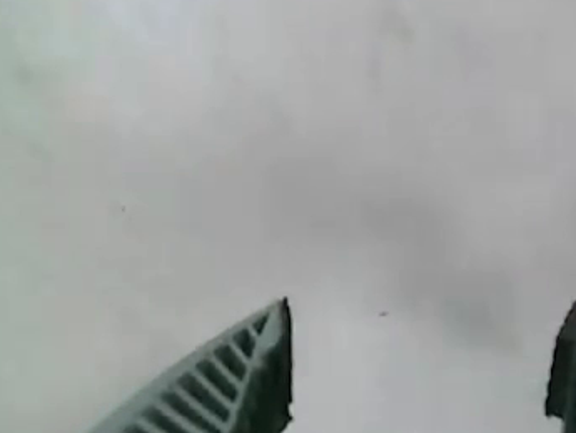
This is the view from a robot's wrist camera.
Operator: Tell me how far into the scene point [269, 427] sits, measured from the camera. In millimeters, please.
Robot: Approximately 110 mm
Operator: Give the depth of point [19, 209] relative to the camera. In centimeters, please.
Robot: Approximately 16.9 cm
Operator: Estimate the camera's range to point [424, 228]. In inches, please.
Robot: Approximately 6.1 in
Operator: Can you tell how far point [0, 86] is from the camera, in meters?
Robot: Approximately 0.168 m
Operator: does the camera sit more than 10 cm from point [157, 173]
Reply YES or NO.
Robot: YES
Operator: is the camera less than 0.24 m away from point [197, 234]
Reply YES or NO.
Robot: YES
